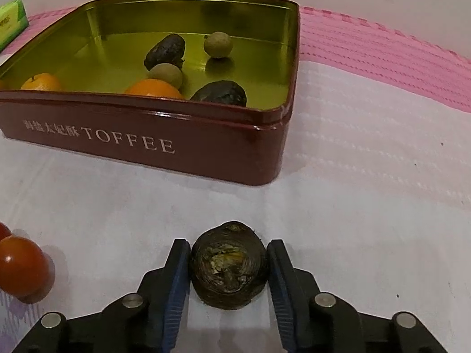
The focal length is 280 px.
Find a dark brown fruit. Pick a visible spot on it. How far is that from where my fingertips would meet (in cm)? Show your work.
Where the fingertips would meet: at (230, 252), depth ≈ 12.9 cm
Dark brown fruit: at (228, 263), depth ≈ 10.0 cm
Ahead = object depth − fingertip depth = 10.0 − 12.9 = -2.9 cm
Right of the fingertips ≈ -0.1 cm
Down from the fingertips ≈ -0.4 cm
Straight-line distance = √(ahead² + right² + down²) = √((-2.9)² + (-0.1)² + (-0.4)²) = 2.9 cm
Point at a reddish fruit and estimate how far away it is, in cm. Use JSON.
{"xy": [20, 269], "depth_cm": 9.6}
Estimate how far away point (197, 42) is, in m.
0.25
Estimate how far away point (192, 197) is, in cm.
14.6
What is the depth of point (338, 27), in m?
0.28
